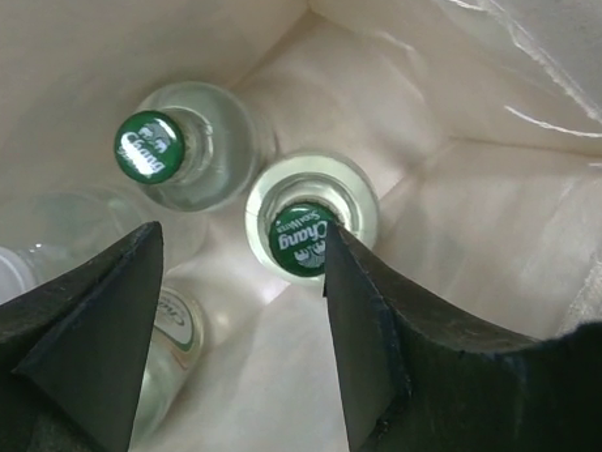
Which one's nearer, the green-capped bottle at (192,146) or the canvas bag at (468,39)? the canvas bag
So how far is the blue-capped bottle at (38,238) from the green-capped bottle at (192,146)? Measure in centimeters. They're about 6.5 cm apart.
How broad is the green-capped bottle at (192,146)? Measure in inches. 2.4 in, roughly.
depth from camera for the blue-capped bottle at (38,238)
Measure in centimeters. About 18.6 cm.
